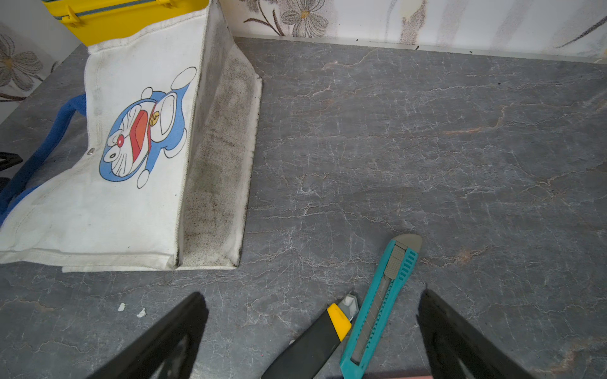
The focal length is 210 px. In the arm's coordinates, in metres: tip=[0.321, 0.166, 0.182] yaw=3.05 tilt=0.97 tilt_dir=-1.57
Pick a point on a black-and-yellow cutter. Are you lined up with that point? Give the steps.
Black-and-yellow cutter: pixel (306, 354)
Where the gripper would land if lowered vertically: (326, 307)
Gap right in the picture ≈ -0.022 m
Gap up in the picture ≈ -0.039 m
Picture right, in the arm's axes = (cos(yaw), sin(yaw)) = (cos(3.05), sin(3.05)) = (-0.996, 0.091)
Picture up, in the arm's axes = (-sin(yaw), cos(yaw)) = (-0.091, -0.996)
Move = gap right · picture right + gap up · picture up = -0.022 · (-0.996, 0.091) + (-0.039) · (-0.091, -0.996) = (0.025, 0.037) m
Target = tip + move = (0.321, 0.166) + (0.025, 0.037) = (0.346, 0.203) m
Length of the move = √(0.025² + 0.037²) = 0.045 m
Lined up (within 0.02 m)? 0.045 ≥ 0.02, so no
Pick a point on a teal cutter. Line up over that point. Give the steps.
Teal cutter: pixel (399, 258)
Where the gripper would land if lowered vertically: (326, 307)
Gap right in the picture ≈ 0.084 m
Gap up in the picture ≈ 0.048 m
Picture right, in the arm's axes = (cos(yaw), sin(yaw)) = (cos(3.05), sin(3.05)) = (-0.996, 0.091)
Picture up, in the arm's axes = (-sin(yaw), cos(yaw)) = (-0.091, -0.996)
Move = gap right · picture right + gap up · picture up = 0.084 · (-0.996, 0.091) + 0.048 · (-0.091, -0.996) = (-0.088, -0.040) m
Target = tip + move = (0.321, 0.166) + (-0.088, -0.040) = (0.233, 0.126) m
Length of the move = √((-0.088)² + (-0.040)²) = 0.097 m
Lined up before the move (within 0.02 m)? 0.097 ≥ 0.02, so no
